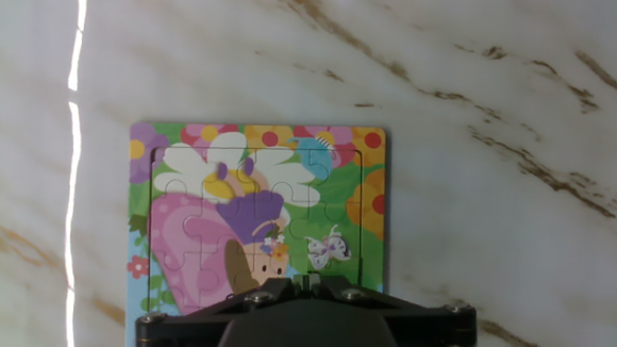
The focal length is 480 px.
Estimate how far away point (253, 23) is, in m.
0.279
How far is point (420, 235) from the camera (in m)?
0.272
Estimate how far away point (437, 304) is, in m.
0.271
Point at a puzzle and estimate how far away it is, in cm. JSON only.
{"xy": [259, 197], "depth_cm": 27.4}
